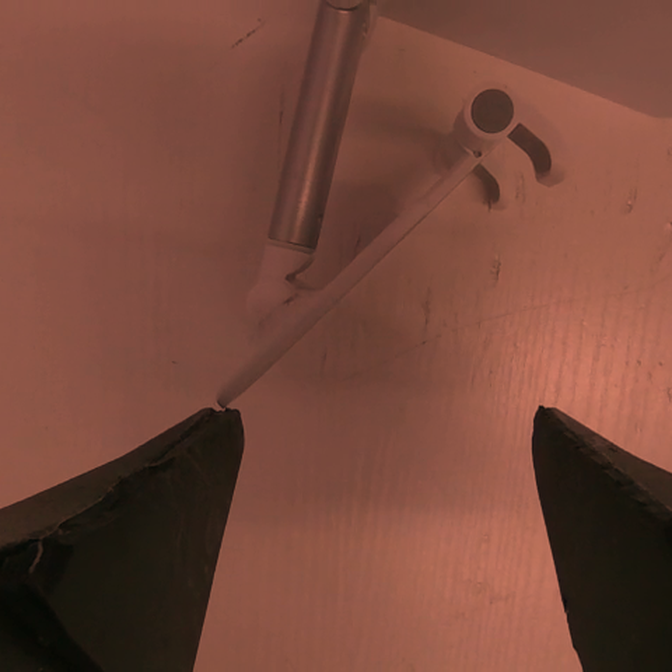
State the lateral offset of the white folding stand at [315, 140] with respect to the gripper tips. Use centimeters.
About 1.7 cm left, I think.

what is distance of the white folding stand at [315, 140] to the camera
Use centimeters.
Around 15.0 cm.

